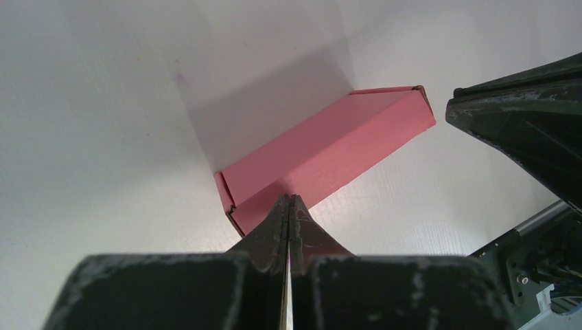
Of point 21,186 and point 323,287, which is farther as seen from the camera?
point 21,186

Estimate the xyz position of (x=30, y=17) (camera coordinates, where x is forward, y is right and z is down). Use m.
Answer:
(0.172, -0.154, -0.087)

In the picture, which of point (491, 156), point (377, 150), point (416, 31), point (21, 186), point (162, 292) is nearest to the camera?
point (162, 292)

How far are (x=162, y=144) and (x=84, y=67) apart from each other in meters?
0.065

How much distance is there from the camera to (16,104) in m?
0.177

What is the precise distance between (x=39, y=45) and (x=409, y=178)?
287 mm

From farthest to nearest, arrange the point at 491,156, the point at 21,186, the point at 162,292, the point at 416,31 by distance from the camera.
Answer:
the point at 491,156
the point at 416,31
the point at 21,186
the point at 162,292

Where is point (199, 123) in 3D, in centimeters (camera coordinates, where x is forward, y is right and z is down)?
(20.9, -6.6, -3.0)

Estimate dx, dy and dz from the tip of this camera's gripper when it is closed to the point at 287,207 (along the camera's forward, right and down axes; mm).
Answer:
(-26, -1, 0)

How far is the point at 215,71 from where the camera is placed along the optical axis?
206 mm

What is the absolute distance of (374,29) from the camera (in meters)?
0.236

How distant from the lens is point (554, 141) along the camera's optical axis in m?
0.105

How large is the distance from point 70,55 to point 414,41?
253 mm

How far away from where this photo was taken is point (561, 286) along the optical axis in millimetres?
336

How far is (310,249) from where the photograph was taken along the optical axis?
0.080m

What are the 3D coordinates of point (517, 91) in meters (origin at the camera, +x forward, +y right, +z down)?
(0.106, 0.082, -0.027)

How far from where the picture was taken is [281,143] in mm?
204

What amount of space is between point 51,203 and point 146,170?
62 millimetres

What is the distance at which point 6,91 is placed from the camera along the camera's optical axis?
0.572ft

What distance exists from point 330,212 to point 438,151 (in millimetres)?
118

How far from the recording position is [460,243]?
0.299 m

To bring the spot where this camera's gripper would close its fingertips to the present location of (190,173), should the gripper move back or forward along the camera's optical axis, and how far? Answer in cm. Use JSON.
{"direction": "forward", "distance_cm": 6.3}

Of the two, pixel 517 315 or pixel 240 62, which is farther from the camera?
pixel 517 315

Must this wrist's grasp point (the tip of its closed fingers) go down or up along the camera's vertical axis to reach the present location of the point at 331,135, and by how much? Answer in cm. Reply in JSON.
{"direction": "up", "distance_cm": 3.5}

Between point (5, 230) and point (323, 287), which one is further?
point (5, 230)

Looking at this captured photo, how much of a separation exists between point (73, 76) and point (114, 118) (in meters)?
0.033

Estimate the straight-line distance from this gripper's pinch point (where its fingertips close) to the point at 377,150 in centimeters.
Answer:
5.5
